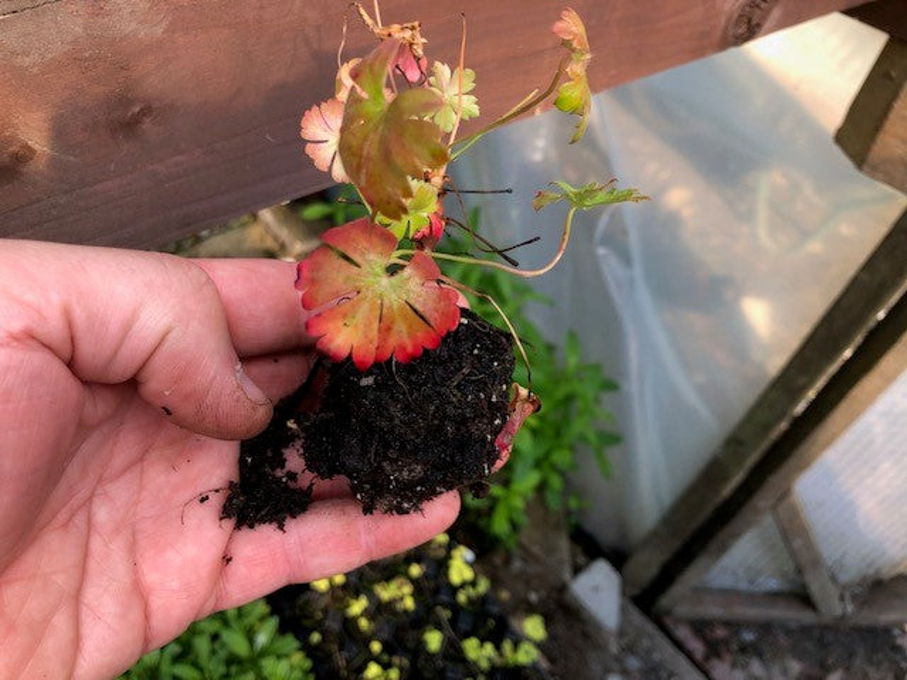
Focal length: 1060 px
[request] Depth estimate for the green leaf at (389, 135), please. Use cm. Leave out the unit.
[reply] 21.0
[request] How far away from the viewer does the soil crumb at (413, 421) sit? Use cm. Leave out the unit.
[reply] 27.0
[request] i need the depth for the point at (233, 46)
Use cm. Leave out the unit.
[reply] 23.9
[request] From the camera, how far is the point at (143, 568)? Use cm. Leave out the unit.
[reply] 29.7
